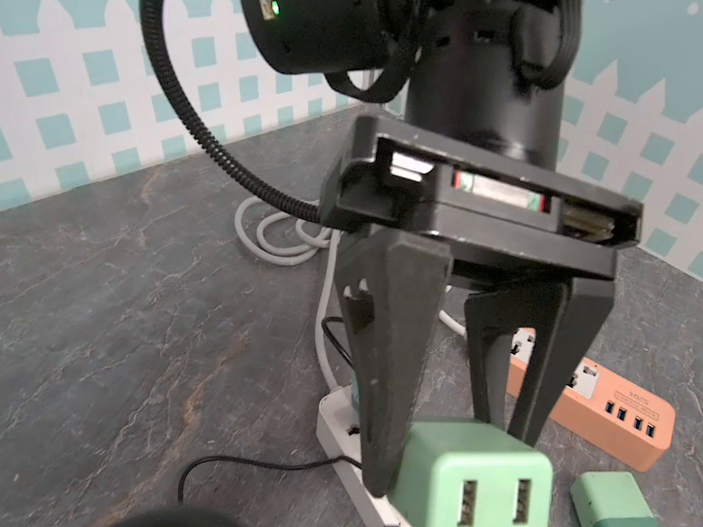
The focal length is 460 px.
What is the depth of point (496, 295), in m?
0.174
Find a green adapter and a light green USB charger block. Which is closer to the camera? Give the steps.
Green adapter: at (615, 516), depth ≈ 28.8 cm
Light green USB charger block: at (470, 494), depth ≈ 12.5 cm
Depths: 12.5 < 28.8
Closer to the camera: light green USB charger block
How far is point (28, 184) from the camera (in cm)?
48.1
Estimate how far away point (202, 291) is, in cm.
40.5
